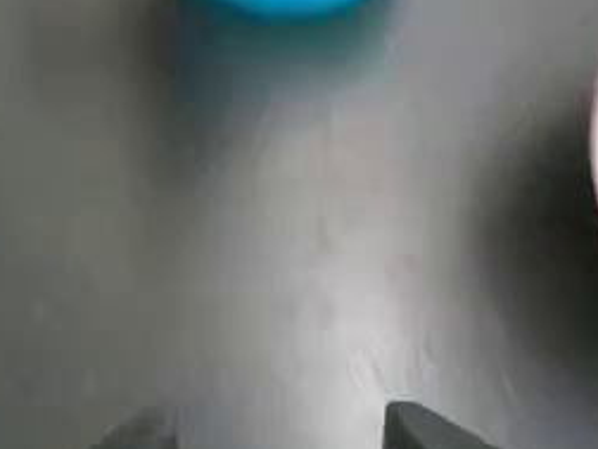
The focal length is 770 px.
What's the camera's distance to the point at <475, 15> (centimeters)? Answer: 33.7 cm
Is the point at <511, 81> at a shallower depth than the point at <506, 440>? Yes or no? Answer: no
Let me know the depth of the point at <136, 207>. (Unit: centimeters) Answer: 28.9 cm
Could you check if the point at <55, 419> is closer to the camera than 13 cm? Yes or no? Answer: no
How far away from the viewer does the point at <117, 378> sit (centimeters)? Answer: 26.7 cm
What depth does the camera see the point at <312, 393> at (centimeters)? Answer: 27.6 cm
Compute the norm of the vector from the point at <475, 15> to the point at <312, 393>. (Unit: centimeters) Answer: 17.1 cm
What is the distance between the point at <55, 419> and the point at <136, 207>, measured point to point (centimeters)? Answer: 8.4 cm
